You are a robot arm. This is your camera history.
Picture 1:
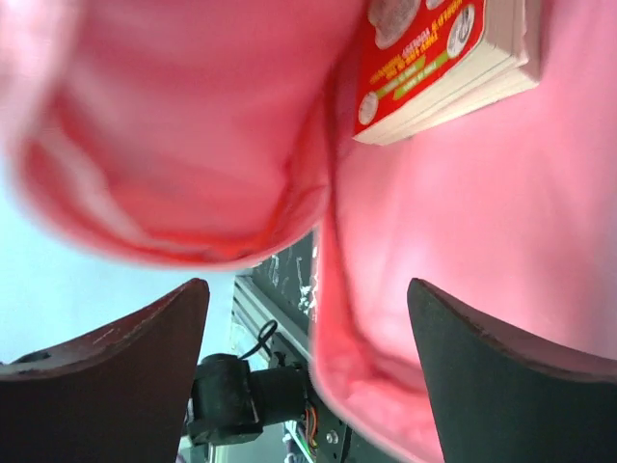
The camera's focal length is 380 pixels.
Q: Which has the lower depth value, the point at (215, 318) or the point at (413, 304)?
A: the point at (413, 304)
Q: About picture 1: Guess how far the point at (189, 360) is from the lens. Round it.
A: 0.12 m
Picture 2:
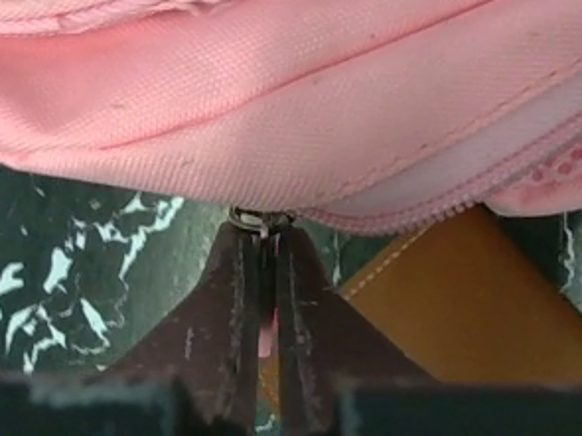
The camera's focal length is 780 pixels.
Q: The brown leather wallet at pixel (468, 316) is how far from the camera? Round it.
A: 0.20 m
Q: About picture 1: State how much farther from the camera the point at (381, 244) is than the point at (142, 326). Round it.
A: 0.20 m
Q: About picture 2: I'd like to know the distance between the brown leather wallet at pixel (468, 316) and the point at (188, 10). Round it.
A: 0.11 m
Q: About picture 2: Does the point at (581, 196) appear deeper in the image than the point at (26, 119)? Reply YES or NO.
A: YES
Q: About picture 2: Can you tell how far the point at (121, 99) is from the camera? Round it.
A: 0.14 m
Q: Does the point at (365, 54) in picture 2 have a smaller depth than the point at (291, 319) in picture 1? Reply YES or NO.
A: YES
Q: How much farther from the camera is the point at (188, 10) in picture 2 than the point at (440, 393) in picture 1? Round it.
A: 0.03 m
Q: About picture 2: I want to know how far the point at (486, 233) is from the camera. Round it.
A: 0.21 m
